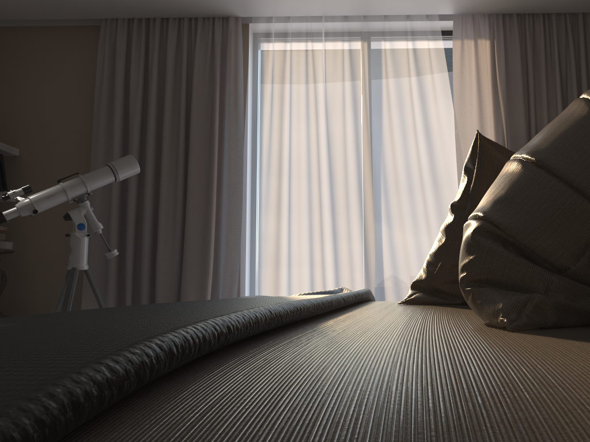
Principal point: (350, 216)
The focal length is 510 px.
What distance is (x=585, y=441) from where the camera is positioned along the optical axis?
25 centimetres

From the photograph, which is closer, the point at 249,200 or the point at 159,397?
the point at 159,397

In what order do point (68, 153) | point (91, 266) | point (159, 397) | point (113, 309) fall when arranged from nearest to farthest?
point (159, 397), point (113, 309), point (91, 266), point (68, 153)

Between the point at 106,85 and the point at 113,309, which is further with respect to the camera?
the point at 106,85

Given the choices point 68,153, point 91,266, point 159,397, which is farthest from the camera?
point 68,153

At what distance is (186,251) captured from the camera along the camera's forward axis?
3224mm

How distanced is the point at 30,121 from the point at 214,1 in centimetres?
157

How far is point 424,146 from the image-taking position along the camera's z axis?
351cm

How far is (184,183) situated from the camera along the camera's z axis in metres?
3.38

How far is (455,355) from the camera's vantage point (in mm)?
428

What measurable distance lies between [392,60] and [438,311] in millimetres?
2885

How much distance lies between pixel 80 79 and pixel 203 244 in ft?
5.09

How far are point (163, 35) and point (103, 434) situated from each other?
3.75 m

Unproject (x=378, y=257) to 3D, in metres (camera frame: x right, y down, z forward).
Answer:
(0.18, 0.28, 3.36)

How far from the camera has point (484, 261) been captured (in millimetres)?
704

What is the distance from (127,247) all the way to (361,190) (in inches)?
61.7

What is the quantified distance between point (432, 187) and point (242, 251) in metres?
1.36

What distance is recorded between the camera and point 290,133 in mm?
3507

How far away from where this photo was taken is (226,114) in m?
3.44

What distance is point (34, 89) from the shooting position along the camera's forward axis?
360cm

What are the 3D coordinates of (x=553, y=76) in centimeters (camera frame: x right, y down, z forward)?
(141, -97, 353)

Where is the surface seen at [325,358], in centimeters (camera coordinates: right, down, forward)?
(-2, 12, 43)

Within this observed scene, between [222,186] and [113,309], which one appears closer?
[113,309]
